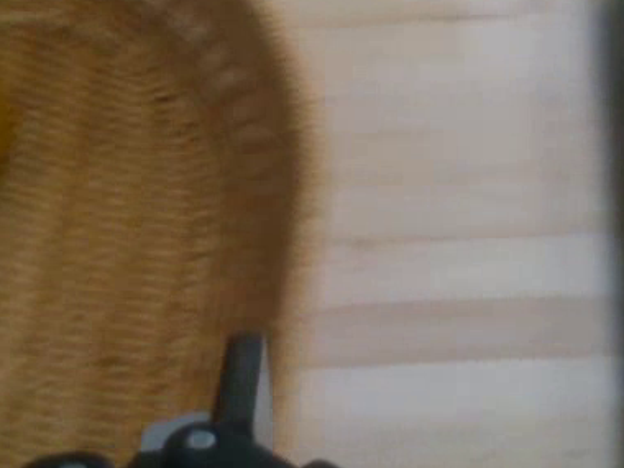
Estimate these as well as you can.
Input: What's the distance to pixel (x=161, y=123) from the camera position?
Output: approx. 40.1 cm
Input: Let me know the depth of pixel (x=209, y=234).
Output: approx. 39.0 cm
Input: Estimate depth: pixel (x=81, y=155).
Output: approx. 39.7 cm
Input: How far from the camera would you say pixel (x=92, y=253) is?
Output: approx. 39.0 cm
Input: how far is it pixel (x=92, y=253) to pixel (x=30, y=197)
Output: approx. 3.4 cm
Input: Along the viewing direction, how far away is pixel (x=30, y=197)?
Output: approx. 39.4 cm
